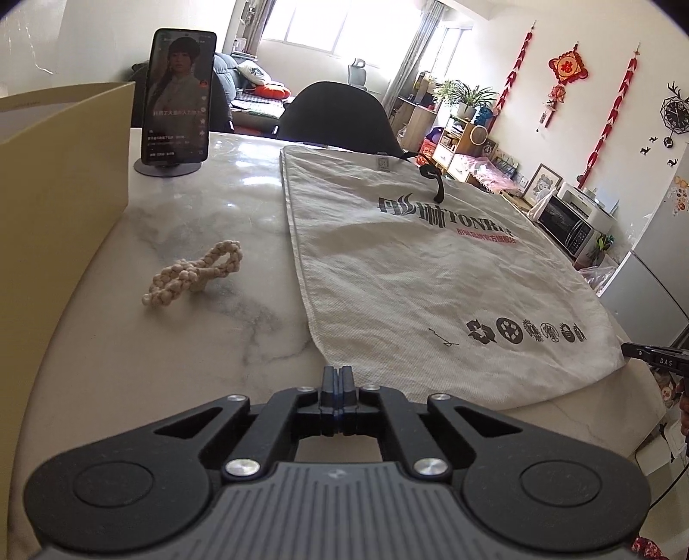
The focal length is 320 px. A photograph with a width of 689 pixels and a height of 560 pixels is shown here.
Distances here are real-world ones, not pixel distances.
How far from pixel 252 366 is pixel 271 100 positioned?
10.710 ft

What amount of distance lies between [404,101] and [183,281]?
16.854 ft

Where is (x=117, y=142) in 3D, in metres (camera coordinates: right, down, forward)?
(-0.165, -0.117, 0.178)

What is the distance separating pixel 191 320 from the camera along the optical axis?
18.4 cm

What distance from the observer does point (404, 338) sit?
0.727 feet

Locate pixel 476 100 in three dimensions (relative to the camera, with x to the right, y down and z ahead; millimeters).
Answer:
(1569, -2211, 2840)

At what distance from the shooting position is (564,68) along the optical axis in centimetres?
179.3

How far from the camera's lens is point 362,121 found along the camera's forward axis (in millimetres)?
1094

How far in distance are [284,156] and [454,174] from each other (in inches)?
125.48

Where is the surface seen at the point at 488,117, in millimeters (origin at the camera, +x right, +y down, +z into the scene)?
(1672, -1986, 2825)

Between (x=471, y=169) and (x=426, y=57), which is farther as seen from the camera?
(x=426, y=57)

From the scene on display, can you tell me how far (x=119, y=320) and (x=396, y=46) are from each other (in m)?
5.473

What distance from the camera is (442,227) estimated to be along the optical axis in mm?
401

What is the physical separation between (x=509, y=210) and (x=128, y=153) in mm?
649

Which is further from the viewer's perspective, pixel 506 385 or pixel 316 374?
pixel 506 385

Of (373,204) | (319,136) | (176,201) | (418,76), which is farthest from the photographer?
(418,76)

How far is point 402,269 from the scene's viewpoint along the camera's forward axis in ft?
0.950

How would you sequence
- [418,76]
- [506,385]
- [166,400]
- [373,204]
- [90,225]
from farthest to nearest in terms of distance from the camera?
[418,76]
[373,204]
[506,385]
[90,225]
[166,400]

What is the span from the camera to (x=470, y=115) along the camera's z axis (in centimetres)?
298.0

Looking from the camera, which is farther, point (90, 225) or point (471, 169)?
point (471, 169)

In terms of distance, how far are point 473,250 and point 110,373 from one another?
38.6 cm

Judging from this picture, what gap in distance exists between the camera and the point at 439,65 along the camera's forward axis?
3802 mm

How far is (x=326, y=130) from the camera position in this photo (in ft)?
3.584
